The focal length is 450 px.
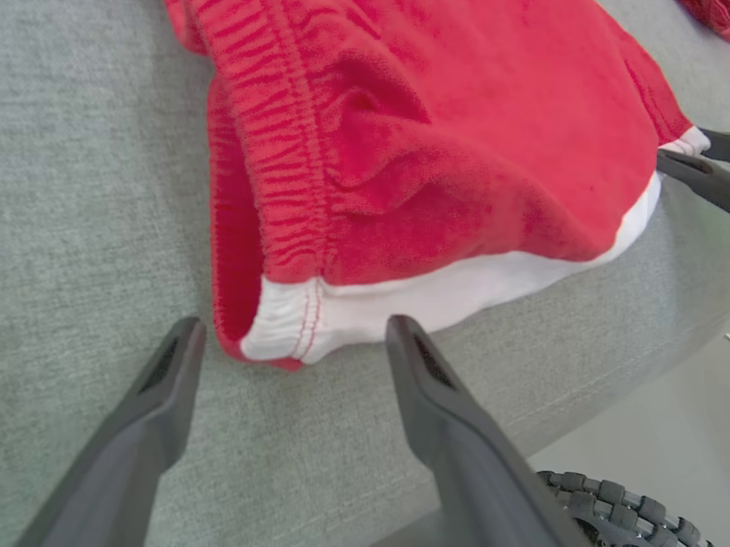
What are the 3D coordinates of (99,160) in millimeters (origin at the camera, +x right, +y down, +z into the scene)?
(-64, -27, 99)

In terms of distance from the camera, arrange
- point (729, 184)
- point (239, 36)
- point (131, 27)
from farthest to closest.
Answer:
1. point (729, 184)
2. point (131, 27)
3. point (239, 36)

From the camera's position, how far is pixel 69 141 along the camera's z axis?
0.096m

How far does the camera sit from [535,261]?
17.5 centimetres

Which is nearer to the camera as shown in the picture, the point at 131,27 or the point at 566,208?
the point at 131,27

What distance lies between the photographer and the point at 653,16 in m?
0.332

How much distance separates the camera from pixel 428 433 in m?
0.082

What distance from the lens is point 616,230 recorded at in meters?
0.191

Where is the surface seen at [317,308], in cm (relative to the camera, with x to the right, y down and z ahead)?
(-1.2, 0.9, 11.0)

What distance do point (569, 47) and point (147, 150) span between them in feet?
0.611

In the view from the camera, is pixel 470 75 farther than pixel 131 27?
Yes

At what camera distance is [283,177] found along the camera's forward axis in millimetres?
96

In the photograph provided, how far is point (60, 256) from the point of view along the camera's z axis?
89 millimetres

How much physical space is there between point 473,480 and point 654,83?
271mm

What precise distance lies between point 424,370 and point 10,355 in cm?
8.2

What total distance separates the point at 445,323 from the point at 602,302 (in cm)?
10.0

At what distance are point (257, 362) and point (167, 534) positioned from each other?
4.4 cm

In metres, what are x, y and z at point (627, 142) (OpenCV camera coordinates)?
(0.113, -0.057, 0.216)

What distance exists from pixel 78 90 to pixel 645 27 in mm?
339

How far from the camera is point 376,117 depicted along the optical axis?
10.2 centimetres

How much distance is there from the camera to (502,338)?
6.89 inches

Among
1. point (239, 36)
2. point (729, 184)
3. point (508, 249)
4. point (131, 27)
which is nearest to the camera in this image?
point (239, 36)
